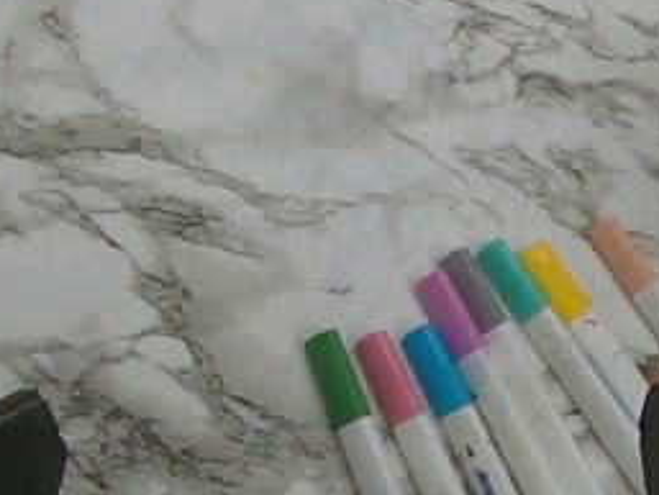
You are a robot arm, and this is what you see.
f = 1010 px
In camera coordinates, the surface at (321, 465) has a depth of 310mm.
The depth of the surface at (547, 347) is 350mm.
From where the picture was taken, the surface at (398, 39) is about 391mm away.
